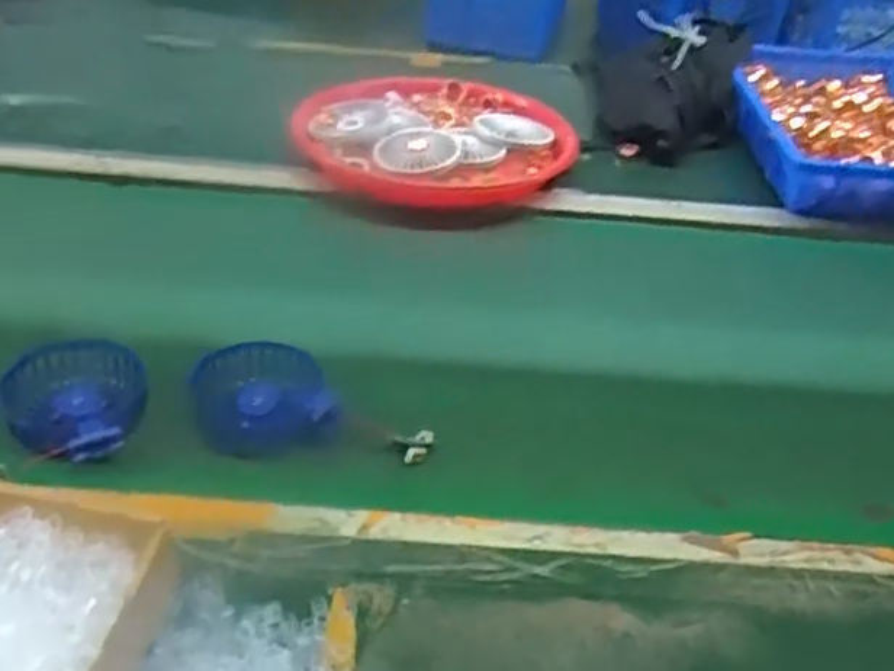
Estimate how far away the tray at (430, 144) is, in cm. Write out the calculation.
Edge pixels: (293, 144), (580, 144)
True size ≈ 31.0 cm
Size in the image = 580 - 293 = 287 px
Focal length ≈ 900 px
Depth = focal length · true size / size in the image = 900 · 31.0 / 287 = 97.2 cm
